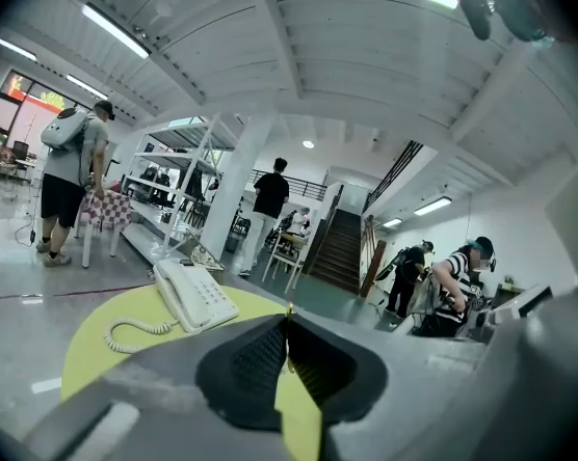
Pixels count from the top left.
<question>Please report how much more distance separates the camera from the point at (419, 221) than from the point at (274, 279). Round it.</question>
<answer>The front-to-back separation from the point at (274, 279) back to the point at (419, 221) is 1.4 m.</answer>
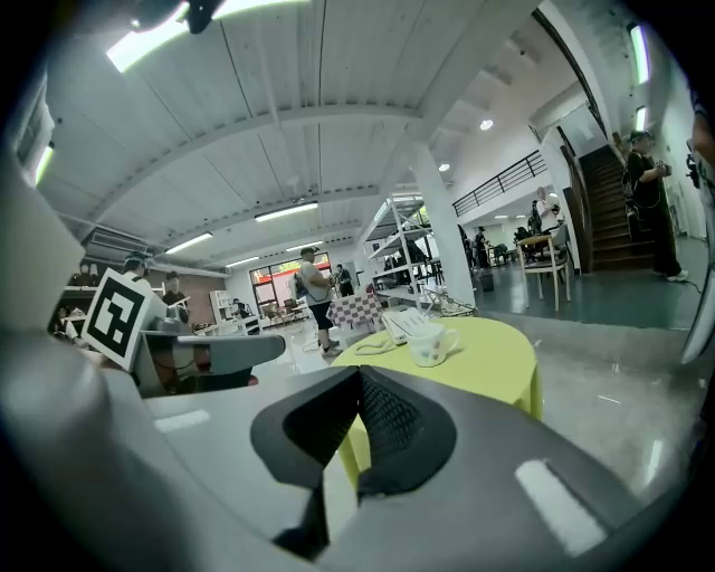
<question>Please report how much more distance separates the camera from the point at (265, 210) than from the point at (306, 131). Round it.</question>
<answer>The front-to-back separation from the point at (306, 131) back to the point at (265, 210) is 1.3 m.</answer>
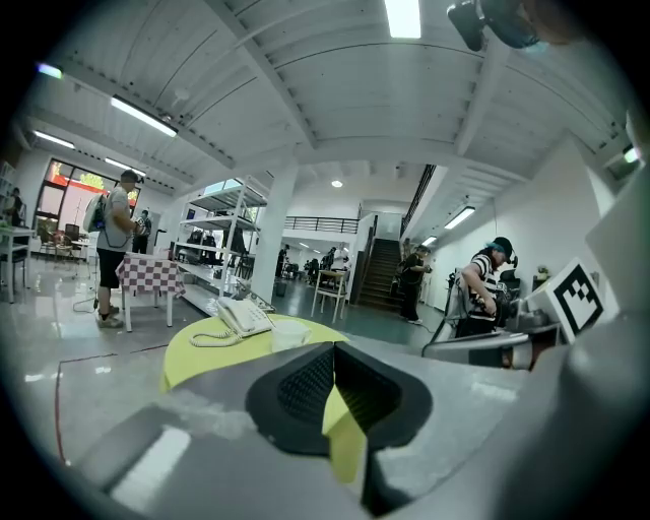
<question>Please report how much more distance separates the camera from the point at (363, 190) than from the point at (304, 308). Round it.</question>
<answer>The front-to-back separation from the point at (304, 308) back to the point at (363, 190) is 3.6 m.</answer>
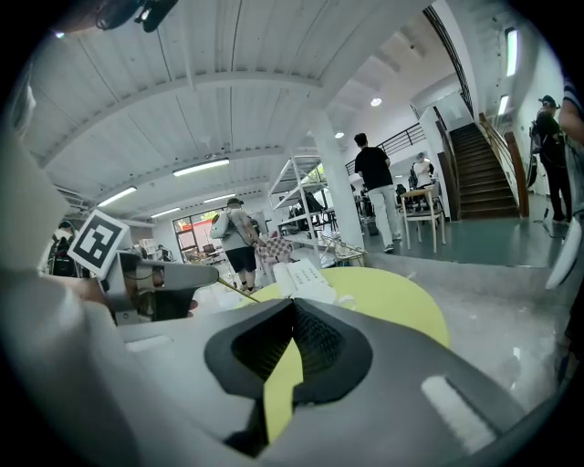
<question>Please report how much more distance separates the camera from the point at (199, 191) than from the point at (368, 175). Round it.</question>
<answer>The front-to-back separation from the point at (368, 175) back to the point at (199, 191) is 2.2 m.</answer>
